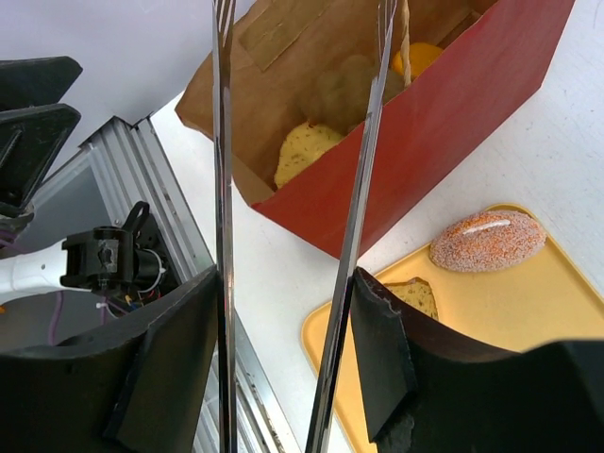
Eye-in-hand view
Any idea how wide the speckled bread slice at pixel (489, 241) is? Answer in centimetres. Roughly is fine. 6
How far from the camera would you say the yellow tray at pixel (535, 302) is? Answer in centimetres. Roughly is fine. 40
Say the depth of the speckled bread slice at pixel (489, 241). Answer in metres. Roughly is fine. 0.38
